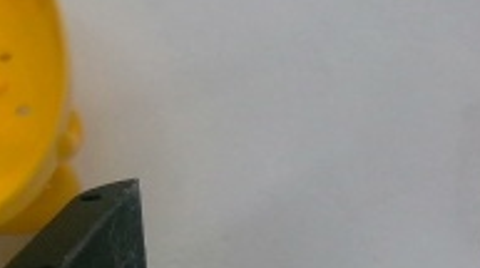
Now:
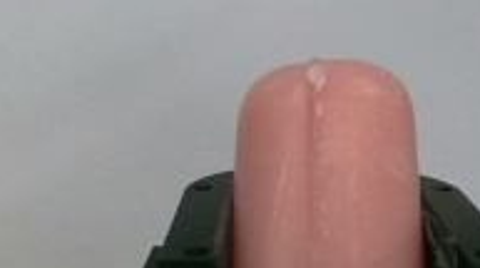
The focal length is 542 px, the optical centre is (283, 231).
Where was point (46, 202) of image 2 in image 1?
[238, 36]
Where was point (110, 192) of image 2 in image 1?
[290, 39]
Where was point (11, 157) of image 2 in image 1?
[209, 0]
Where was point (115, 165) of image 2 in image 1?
[293, 21]
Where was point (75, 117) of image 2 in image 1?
out of view
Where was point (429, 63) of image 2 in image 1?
out of view
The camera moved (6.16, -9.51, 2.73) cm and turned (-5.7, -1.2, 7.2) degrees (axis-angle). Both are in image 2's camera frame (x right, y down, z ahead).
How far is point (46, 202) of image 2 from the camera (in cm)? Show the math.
Match in image 1: (238, 36)
Lens distortion: small
Without the rotation = (238, 36) rotated by (5.7, 1.2, -7.2) degrees = (219, -20)
Shift in y = -20 - 202 = -222 px
Pixels from centre = -20 - 231 = -251 px
Depth = (focal length * move down - pixels from centre * move ahead) / shift = (542 * (-9.51) - (-251) * 2.73) / (-222) = (-5154.42 - (-685.23)) / (-222) = -4469.19 / (-222) = 20.1 cm
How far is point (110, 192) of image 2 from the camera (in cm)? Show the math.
Match in image 1: (290, 39)
Lens distortion: small
Without the rotation = (290, 39) rotated by (5.7, 1.2, -7.2) degrees = (273, -24)
Shift in y = -24 - 192 = -216 px
Pixels from centre = -24 - 231 = -255 px
Depth = (focal length * move down - pixels from centre * move ahead) / shift = (542 * (-9.51) - (-255) * 2.73) / (-216) = (-5154.42 - (-696.15)) / (-216) = -4458.27 / (-216) = 20.6 cm
